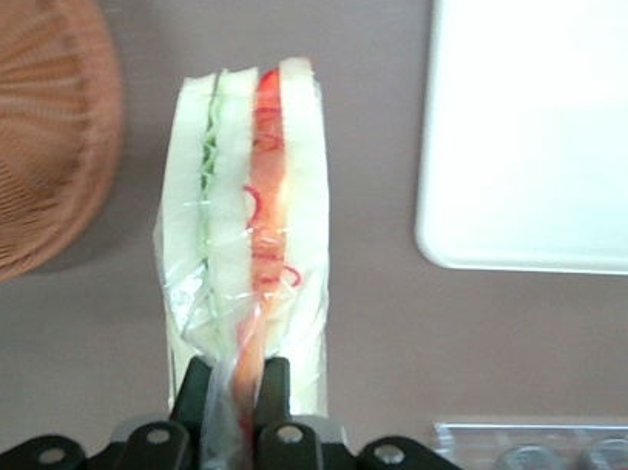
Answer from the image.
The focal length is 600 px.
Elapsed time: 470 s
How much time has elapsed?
The elapsed time is 470 seconds.

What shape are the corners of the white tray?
Rounded

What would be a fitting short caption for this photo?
Gripper with a wrapped sandwich

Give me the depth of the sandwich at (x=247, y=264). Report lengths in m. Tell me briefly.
The sandwich at (x=247, y=264) sits about 0.164 metres away.

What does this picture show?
A robot gripper is at a plastic-wrapped sandwich above a grey surface, with a woven basket on the left and a white tray on the right.

